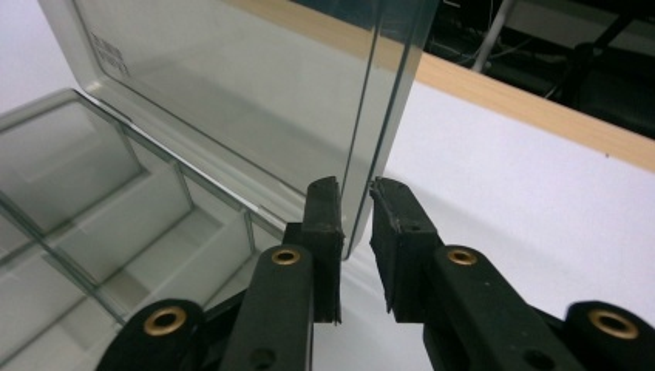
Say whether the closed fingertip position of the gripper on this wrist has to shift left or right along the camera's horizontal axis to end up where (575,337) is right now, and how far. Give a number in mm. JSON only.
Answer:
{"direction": "right", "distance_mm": 30}

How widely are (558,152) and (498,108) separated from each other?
3.58 inches

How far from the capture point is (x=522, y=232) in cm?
21.0

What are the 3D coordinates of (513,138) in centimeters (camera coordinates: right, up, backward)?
(14.9, 3.7, -26.6)

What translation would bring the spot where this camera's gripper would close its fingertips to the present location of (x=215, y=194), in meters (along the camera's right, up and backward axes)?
(-0.065, 0.002, -0.056)

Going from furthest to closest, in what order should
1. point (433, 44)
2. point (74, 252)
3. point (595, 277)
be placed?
1. point (433, 44)
2. point (595, 277)
3. point (74, 252)

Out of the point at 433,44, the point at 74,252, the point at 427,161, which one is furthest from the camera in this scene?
the point at 433,44

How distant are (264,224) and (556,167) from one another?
222mm

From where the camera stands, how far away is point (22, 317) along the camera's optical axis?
13.8cm

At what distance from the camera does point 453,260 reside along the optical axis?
0.064m

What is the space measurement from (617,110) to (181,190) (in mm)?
896

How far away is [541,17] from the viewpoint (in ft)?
4.244

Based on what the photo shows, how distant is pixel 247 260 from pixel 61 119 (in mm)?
146

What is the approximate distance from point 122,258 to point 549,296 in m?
0.229

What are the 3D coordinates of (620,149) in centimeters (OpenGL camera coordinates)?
(27.1, 3.3, -30.8)

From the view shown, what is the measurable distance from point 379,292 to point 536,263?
0.322ft

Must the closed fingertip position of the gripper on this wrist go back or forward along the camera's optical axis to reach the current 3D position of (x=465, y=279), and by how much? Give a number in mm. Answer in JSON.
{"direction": "back", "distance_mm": 53}

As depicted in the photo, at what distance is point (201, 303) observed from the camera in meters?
0.161

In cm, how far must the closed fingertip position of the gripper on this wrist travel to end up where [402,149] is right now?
15.0

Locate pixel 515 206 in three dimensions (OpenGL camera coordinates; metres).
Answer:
(0.125, -0.014, -0.222)

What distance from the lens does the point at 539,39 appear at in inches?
54.85

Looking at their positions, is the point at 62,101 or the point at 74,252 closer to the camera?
the point at 74,252

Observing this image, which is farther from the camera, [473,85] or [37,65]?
[473,85]

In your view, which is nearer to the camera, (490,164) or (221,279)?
(221,279)

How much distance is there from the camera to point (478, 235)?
0.673 ft

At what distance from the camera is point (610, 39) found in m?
0.668

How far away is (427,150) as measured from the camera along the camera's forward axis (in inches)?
9.87
